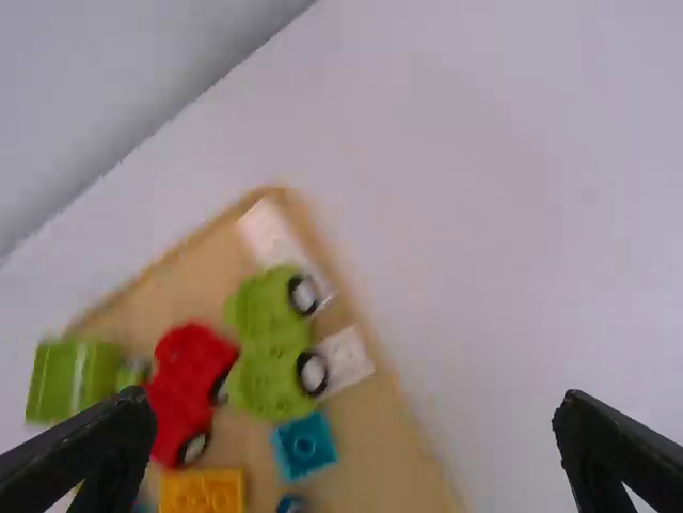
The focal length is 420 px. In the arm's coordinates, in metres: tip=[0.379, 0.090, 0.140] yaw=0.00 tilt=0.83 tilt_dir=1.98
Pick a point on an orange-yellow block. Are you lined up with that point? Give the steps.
Orange-yellow block: pixel (204, 490)
Spot straight below the gripper: (470, 393)
Offset right in the picture ≈ -0.167 m
Offset up in the picture ≈ -0.059 m
Picture right, in the arm's axes = (cos(yaw), sin(yaw)) = (cos(0.00), sin(0.00)) = (1.000, 0.000)
Picture up, in the arm's axes = (-sin(yaw), cos(yaw)) = (0.000, 1.000)
Move = offset right · picture right + offset up · picture up = -0.167 · (1.000, 0.000) + (-0.059) · (0.000, 1.000) = (-0.167, -0.059) m
Target = tip + move = (0.379, 0.090) + (-0.167, -0.059) = (0.212, 0.031) m
Length of the move = √((-0.167)² + (-0.059)²) = 0.177 m
Lined up (within 0.02 m)? 0.177 ≥ 0.02, so no
